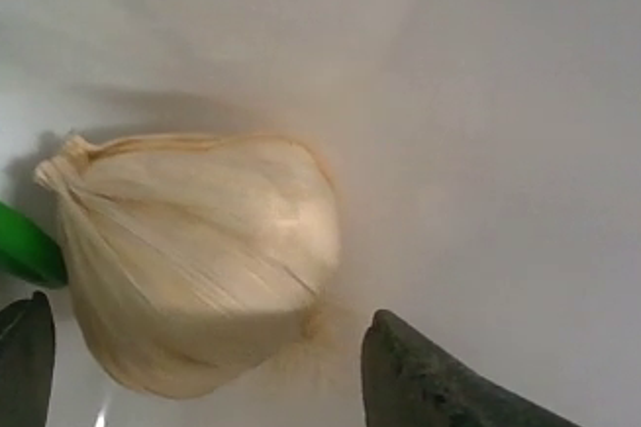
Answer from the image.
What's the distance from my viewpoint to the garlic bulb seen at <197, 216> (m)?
Roughly 0.130 meters from the viewpoint.
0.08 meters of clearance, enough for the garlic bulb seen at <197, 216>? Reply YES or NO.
YES
